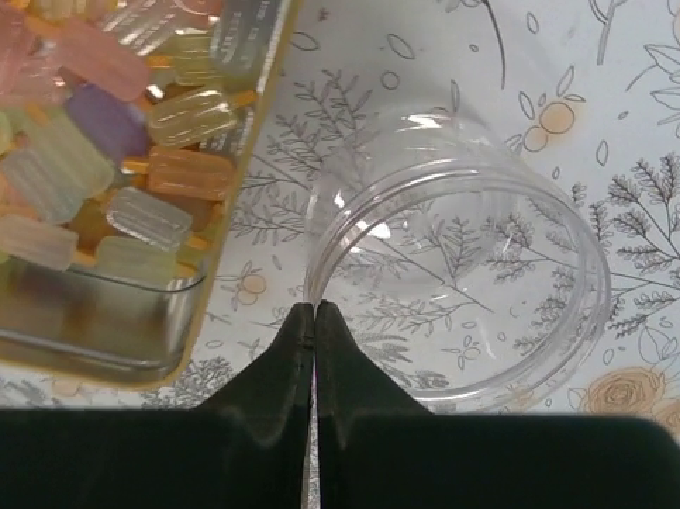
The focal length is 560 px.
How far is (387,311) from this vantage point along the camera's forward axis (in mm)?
239

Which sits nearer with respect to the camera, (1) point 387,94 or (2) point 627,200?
(1) point 387,94

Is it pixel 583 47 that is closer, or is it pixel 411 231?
pixel 583 47

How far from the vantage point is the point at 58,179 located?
0.179m

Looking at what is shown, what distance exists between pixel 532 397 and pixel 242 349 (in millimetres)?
142

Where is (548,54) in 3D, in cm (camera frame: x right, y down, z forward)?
(6.9, -6.7, 18.4)

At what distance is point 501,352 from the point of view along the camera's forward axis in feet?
0.843

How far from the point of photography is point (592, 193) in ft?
0.702

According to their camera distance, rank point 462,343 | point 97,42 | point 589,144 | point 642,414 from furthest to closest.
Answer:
1. point 642,414
2. point 462,343
3. point 589,144
4. point 97,42

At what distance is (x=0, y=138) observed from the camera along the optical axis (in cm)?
17.1

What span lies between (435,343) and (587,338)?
0.070m

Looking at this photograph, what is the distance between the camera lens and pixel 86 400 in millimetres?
257

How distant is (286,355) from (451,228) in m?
0.131

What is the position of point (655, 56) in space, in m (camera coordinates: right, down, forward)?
(0.106, -0.067, 0.187)

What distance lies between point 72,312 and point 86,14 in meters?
0.100

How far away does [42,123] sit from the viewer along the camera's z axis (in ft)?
0.554

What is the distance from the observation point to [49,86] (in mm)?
163
